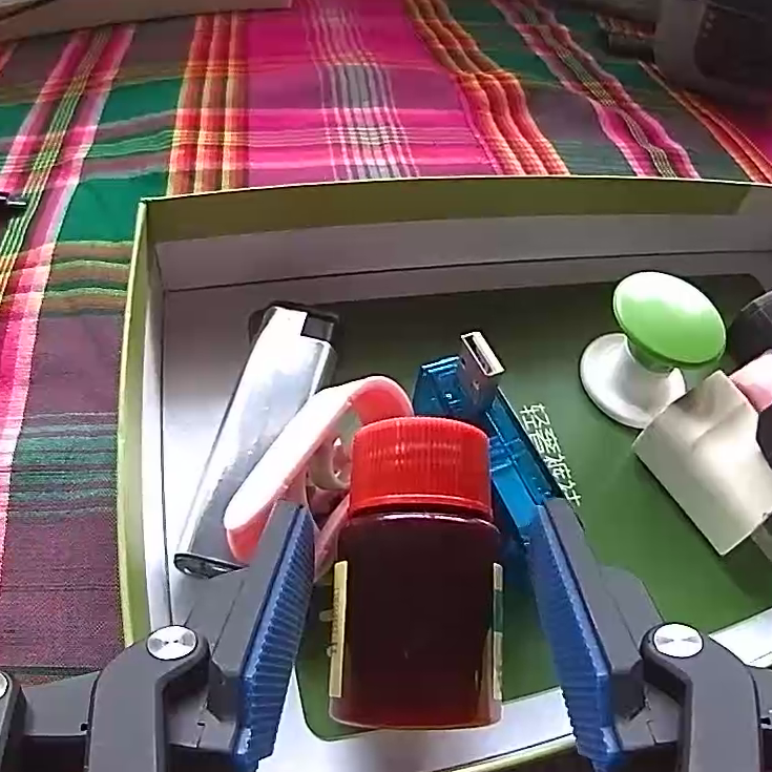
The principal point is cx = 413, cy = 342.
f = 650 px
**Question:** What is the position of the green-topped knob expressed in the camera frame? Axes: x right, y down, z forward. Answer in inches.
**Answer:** (2.5, -0.2, 6.3)

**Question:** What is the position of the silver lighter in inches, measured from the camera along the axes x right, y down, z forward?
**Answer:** (-1.4, 0.6, 5.8)

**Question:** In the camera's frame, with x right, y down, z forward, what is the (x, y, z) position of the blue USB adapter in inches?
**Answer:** (0.5, 0.4, 5.7)

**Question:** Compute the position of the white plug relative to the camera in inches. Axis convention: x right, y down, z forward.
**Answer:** (2.9, 1.1, 5.9)

